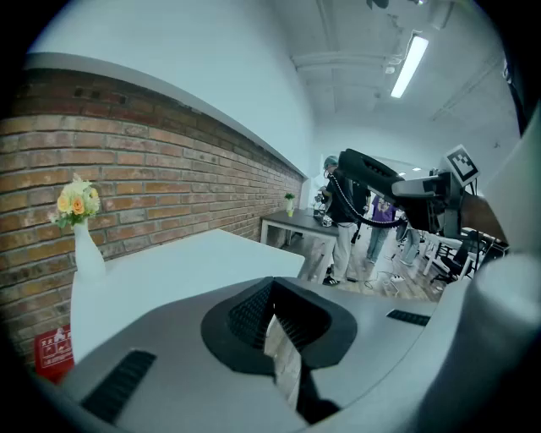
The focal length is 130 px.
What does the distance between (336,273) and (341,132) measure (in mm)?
2813

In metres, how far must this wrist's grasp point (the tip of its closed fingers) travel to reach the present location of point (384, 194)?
0.258

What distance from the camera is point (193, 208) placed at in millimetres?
635

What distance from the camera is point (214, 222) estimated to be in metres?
0.793

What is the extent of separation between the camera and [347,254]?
4.151ft

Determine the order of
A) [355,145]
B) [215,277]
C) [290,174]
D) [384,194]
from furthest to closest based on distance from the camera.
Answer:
[355,145] > [290,174] > [215,277] > [384,194]

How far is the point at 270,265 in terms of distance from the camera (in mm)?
501

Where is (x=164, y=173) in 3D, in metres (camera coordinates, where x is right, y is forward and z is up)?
(-0.478, 0.458, 0.189)

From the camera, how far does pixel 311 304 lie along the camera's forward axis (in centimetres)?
6.7

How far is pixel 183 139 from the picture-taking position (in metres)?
0.496

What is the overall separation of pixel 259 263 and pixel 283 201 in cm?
144.2

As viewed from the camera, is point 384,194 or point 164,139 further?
point 164,139

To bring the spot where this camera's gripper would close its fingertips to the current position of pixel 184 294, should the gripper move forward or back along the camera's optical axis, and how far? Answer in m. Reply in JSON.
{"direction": "forward", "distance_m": 0.181}

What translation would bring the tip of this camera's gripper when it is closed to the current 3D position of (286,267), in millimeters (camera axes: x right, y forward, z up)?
(56, 391, -160)

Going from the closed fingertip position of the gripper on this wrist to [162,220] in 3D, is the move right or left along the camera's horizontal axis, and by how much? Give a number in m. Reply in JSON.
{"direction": "left", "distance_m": 0.514}

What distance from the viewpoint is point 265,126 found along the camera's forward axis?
858 millimetres

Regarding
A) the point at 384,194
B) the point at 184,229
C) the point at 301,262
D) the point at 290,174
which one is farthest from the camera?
the point at 290,174

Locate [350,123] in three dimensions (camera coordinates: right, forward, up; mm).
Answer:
(1746, 2195, 2038)

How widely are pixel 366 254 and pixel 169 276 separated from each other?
3049 mm

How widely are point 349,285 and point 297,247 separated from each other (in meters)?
1.140

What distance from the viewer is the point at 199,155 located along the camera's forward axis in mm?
597

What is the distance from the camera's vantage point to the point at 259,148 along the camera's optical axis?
107.5 cm

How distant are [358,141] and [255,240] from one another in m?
2.924

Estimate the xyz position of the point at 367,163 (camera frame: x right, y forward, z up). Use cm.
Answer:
(20.0, 21.9, 10.9)

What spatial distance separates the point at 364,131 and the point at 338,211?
2382 millimetres

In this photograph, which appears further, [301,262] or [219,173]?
[219,173]

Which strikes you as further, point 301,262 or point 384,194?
point 301,262
